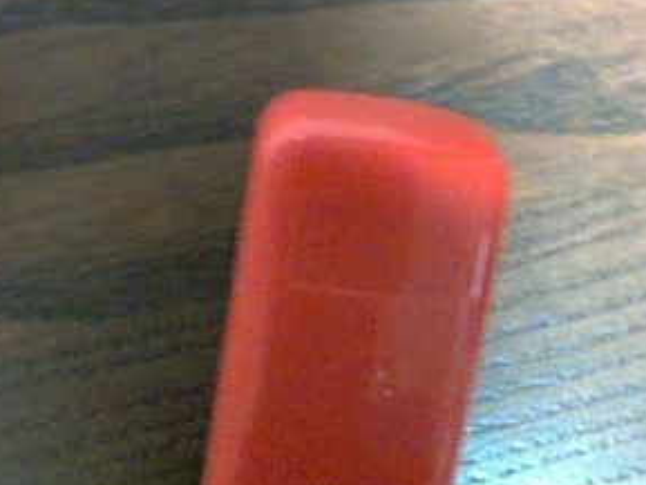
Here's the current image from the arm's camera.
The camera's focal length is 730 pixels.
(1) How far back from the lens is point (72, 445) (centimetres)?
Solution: 9.2 centimetres.
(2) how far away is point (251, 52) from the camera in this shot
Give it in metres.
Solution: 0.093 metres.
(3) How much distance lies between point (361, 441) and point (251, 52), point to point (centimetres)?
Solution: 5.2 centimetres.
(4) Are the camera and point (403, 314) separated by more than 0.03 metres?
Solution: Yes.
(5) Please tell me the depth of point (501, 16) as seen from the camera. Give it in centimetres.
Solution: 9.6 centimetres.
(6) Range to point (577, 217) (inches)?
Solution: 3.9 inches.
